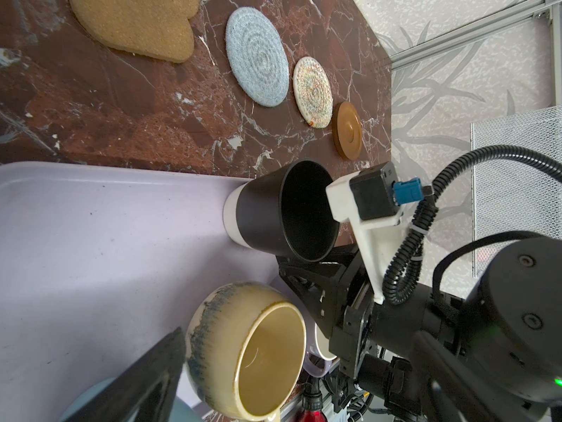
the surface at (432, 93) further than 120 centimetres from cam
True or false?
false
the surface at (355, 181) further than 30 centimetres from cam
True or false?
false
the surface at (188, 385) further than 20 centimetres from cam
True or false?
true
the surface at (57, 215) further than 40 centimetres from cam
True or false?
false
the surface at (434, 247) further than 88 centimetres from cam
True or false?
false
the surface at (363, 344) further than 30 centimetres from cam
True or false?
false
